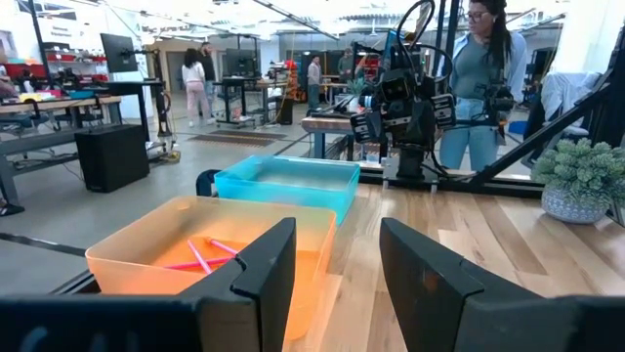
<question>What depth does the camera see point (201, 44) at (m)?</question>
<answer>5.07 m.</answer>
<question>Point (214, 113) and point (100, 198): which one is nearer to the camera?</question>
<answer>Point (100, 198).</answer>
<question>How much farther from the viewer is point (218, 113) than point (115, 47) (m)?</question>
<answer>2.06 m.</answer>
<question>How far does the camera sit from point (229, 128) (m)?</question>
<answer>5.84 m.</answer>
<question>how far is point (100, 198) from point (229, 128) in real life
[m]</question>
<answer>3.07 m.</answer>
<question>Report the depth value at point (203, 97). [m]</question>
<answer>5.22 m.</answer>
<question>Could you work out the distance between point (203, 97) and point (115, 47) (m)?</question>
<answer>1.64 m.</answer>
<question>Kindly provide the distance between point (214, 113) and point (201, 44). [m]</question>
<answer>1.18 m.</answer>
